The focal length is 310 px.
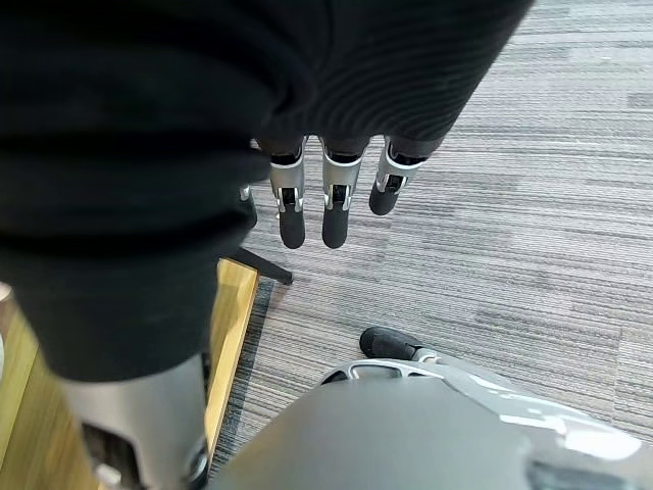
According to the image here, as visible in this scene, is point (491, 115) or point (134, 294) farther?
point (491, 115)

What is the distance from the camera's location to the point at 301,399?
91 mm

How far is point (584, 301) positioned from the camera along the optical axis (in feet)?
1.552

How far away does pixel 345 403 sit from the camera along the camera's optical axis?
0.083 m

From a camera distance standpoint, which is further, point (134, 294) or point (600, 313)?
point (600, 313)

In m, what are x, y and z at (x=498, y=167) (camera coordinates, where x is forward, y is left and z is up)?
(0.557, -0.326, 0.159)

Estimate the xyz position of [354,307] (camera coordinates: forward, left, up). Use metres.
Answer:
(0.585, -0.070, -0.098)

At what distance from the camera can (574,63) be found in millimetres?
553

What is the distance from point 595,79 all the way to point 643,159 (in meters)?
0.168

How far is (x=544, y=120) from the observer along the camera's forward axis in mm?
549

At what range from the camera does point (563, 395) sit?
1.495 ft

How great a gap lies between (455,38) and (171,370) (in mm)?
74

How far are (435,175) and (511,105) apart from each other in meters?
0.185

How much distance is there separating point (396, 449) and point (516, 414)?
0.317ft

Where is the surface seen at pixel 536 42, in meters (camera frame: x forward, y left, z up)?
(0.585, -0.418, 0.408)

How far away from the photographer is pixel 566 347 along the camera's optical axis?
46.8 centimetres

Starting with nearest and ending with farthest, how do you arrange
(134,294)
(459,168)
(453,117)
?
(134,294)
(453,117)
(459,168)

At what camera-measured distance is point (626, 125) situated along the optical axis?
504 mm

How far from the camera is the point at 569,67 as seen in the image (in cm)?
55.4

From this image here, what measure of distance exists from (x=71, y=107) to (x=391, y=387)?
0.129 m

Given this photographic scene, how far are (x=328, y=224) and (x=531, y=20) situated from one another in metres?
0.745

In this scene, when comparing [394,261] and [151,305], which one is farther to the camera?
[394,261]

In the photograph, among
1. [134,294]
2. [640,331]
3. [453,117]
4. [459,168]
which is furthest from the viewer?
[459,168]
